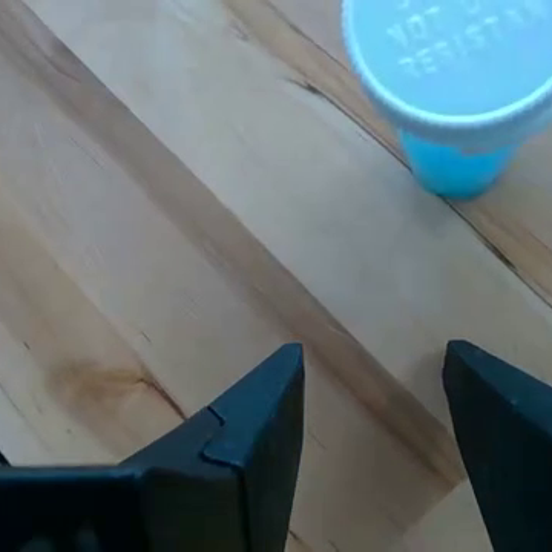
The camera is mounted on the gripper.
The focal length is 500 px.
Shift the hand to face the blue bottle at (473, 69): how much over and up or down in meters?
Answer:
Move 0.004 m to the right and 0.058 m up to align with the blue bottle at (473, 69).
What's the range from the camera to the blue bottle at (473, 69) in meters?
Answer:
About 0.052 m from the camera.
